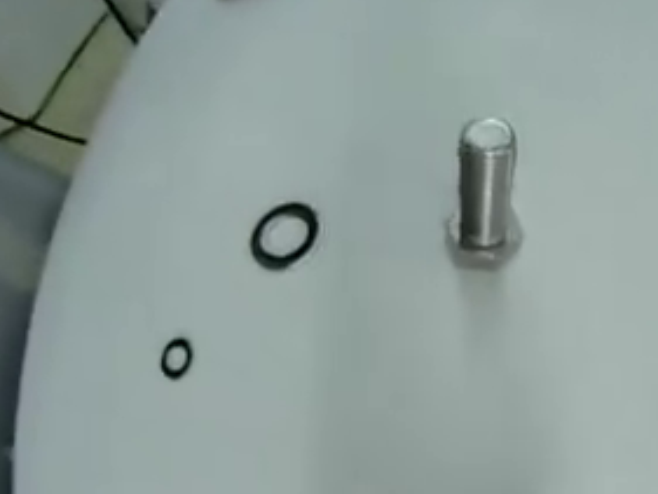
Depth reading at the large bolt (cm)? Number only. 16.7
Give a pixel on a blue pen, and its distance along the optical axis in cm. not visible
